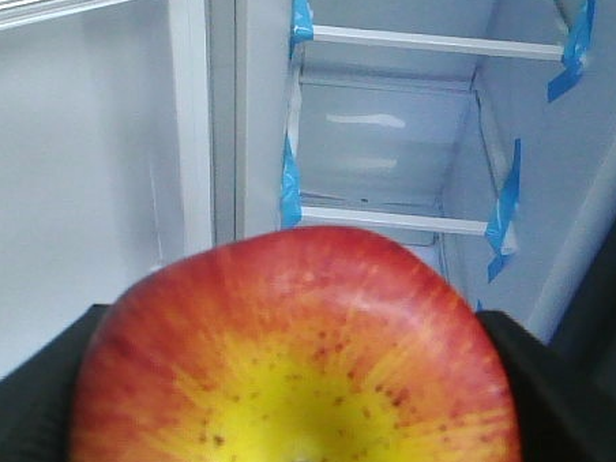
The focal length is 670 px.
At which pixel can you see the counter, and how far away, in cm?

not in view

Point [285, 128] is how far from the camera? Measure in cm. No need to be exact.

82 cm

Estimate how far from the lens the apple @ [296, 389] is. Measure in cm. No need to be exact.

9 cm

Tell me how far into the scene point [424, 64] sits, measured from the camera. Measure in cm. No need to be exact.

108 cm

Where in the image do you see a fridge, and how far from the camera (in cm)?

[412, 143], 119 cm

